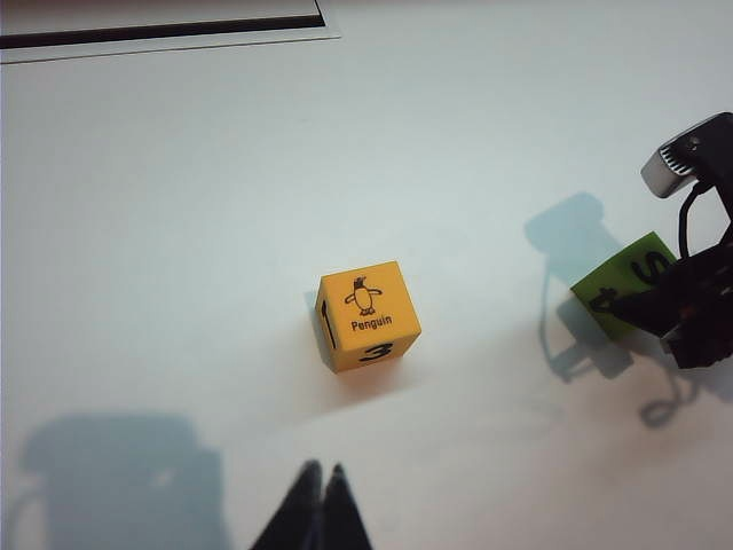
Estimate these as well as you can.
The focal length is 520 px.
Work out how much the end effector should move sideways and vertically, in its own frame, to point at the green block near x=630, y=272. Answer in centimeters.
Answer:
right: 18.6 cm / down: 9.7 cm
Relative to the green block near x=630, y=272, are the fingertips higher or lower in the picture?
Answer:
lower
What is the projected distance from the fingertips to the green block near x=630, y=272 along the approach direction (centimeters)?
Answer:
about 26.1 cm
